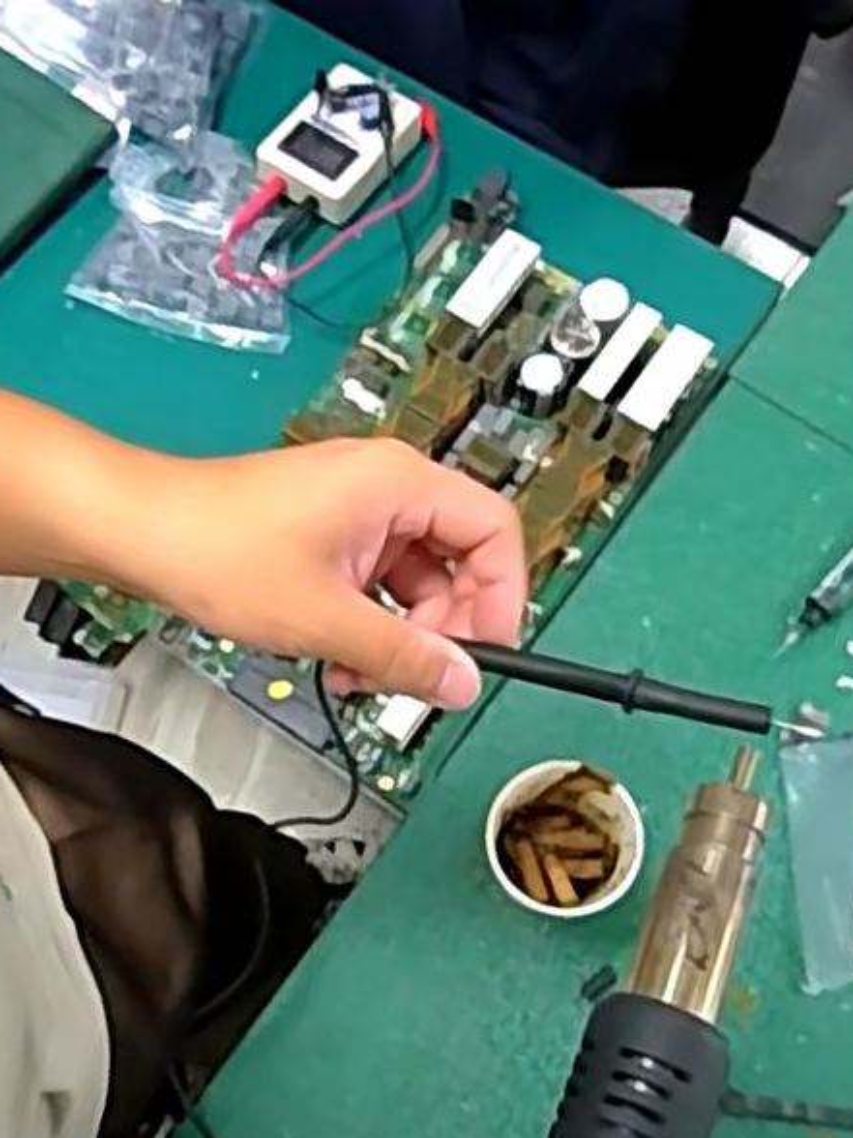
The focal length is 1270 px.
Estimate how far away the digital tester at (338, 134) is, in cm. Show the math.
Endpoints: (390, 85), (288, 199)
Actual size ~ 10.1 cm
Size in the image = sqrt((390 - 288)**2 + (199 - 85)**2) = 153 px
Depth = focal length * actual size / size in the image = 1270 * 10.1 / 153 = 83.8 cm
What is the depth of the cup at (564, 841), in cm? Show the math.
Endpoints: (483, 839), (646, 839)
Actual size ~ 8.3 cm
Size in the image = 646 - 483 = 163 px
Depth = focal length * actual size / size in the image = 1270 * 8.3 / 163 = 64.7 cm
